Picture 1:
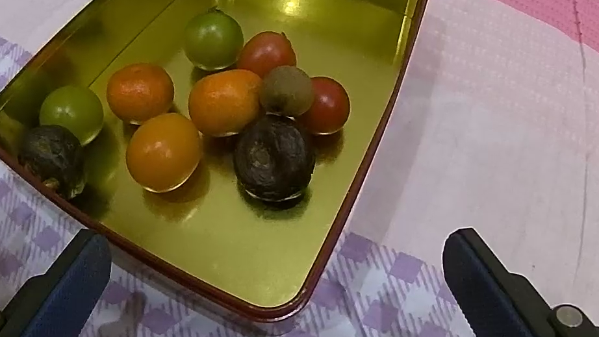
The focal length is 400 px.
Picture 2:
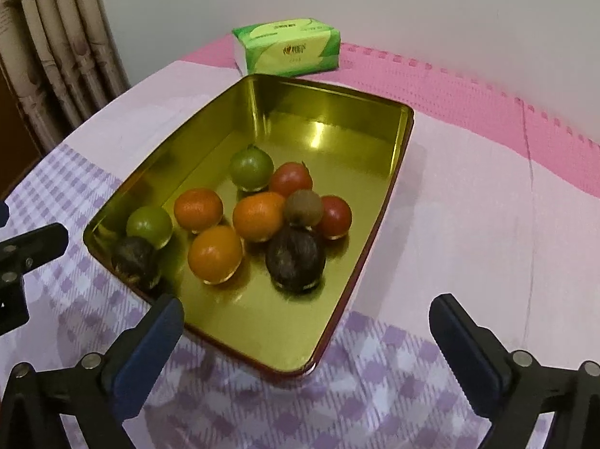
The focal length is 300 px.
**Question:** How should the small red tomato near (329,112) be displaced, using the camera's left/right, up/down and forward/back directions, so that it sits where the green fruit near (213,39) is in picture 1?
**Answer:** 6.2 cm to the left, 4.2 cm up and 2.4 cm forward

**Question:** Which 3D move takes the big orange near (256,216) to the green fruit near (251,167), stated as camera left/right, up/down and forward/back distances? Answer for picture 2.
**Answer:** 1.0 cm to the left, 3.7 cm up and 3.4 cm forward

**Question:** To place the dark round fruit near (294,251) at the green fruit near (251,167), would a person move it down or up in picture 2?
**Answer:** up

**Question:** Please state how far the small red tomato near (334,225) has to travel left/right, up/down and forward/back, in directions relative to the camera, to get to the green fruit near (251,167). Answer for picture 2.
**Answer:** 6.1 cm to the left, 4.3 cm up and 2.6 cm forward

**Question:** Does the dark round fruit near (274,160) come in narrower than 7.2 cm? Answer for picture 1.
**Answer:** yep

